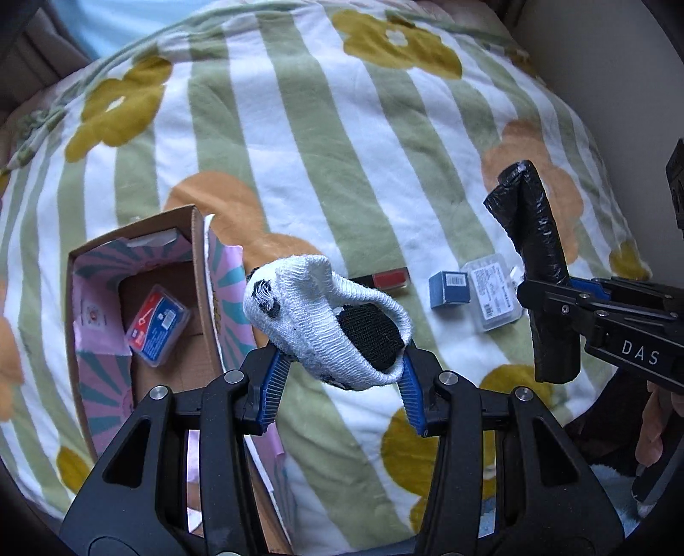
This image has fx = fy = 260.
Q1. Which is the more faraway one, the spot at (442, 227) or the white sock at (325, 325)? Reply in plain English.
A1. Of the spot at (442, 227) and the white sock at (325, 325), the camera is farther from the spot at (442, 227).

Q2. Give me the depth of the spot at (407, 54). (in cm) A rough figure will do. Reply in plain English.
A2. The range from the camera to the spot at (407, 54) is 38 centimeters.

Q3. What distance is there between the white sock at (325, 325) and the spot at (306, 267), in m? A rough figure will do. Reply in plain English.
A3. In the real scene, the white sock at (325, 325) and the spot at (306, 267) are separated by 0.02 meters, point to point.

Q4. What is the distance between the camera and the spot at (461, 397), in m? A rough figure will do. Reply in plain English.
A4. Along the camera's viewing axis, the spot at (461, 397) is 0.07 meters out.

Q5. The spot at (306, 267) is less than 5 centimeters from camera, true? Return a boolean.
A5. false

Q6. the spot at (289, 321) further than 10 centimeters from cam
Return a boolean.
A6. false

